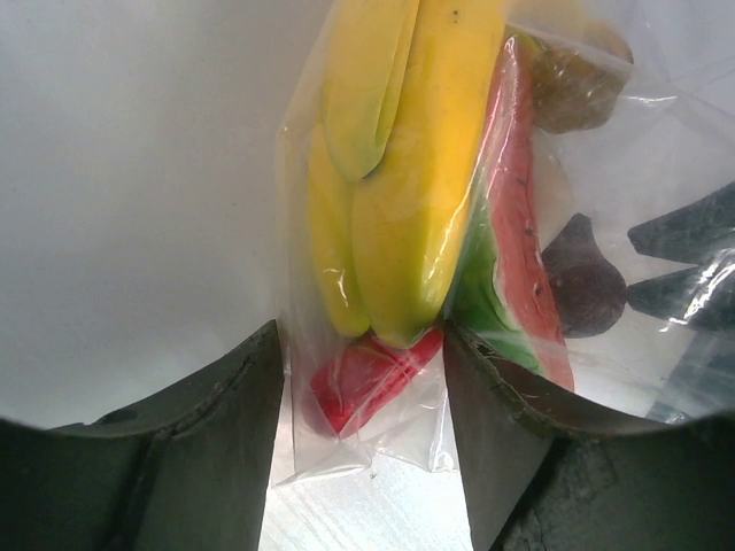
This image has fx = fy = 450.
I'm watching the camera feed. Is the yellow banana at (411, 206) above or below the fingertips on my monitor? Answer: Above
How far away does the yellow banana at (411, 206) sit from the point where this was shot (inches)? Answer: 4.5
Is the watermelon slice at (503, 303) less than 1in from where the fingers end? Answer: No
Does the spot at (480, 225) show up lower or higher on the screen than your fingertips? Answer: Higher
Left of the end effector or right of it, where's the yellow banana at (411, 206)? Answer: right
